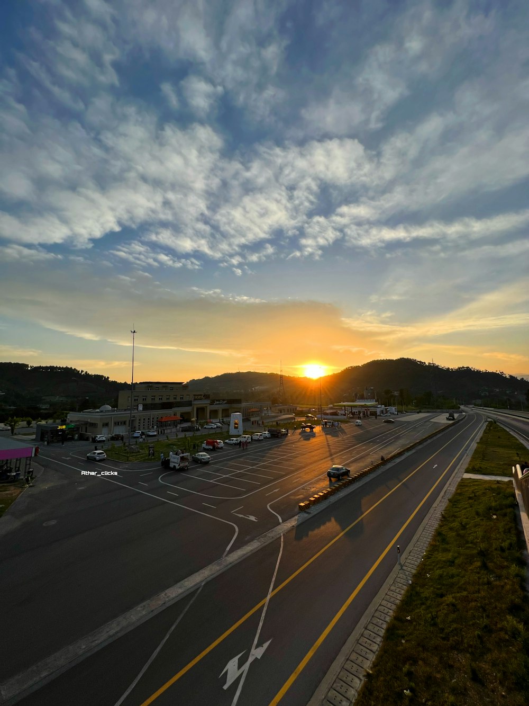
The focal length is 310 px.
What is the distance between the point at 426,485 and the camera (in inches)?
1250

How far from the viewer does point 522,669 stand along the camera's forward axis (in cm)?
1009

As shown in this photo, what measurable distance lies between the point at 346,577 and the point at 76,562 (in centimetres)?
1564

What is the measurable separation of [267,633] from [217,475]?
85.0 ft

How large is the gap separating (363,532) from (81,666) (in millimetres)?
17074

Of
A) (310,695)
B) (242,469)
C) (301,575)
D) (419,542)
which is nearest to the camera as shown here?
(310,695)

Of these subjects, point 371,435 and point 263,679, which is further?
point 371,435

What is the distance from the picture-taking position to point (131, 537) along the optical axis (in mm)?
21250

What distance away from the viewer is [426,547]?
19094 mm

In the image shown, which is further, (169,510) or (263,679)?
(169,510)

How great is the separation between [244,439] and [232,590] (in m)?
45.5

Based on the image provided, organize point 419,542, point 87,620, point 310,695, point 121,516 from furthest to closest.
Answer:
point 121,516 > point 419,542 > point 87,620 > point 310,695

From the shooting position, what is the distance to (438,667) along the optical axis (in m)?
10.5

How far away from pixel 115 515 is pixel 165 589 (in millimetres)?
12242

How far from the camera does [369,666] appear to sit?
35.8ft

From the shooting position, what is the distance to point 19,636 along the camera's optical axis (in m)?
12.6

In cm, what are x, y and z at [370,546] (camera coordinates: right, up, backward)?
(673, -1226, -1945)

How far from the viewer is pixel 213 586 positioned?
1569 cm

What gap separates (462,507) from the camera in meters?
24.8

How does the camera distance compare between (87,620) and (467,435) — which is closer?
(87,620)

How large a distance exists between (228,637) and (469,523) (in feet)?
59.9

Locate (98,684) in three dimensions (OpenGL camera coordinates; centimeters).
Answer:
(-571, -1135, -1052)

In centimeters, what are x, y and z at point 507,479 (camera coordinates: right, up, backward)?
(2603, -1348, -3281)
